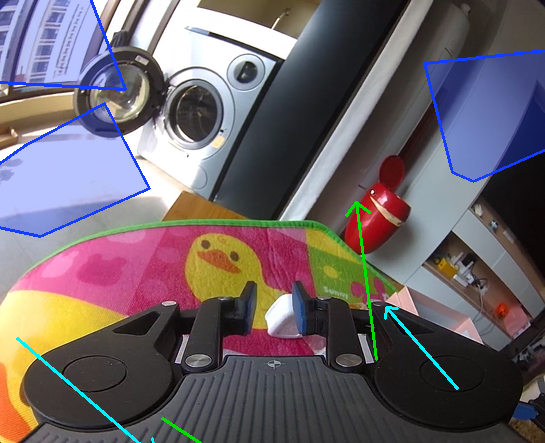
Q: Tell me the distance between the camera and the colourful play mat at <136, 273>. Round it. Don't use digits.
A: Twenty centimetres.
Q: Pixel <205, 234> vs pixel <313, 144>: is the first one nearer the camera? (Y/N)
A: Y.
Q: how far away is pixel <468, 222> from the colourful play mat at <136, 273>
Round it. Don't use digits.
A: One hundred ninety-one centimetres.
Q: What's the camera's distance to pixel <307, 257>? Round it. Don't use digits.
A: Thirty-six centimetres.
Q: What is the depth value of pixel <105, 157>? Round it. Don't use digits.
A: One hundred twenty centimetres.
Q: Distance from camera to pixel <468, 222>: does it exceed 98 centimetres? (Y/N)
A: Y.
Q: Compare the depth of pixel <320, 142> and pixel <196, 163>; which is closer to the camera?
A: Pixel <320, 142>.
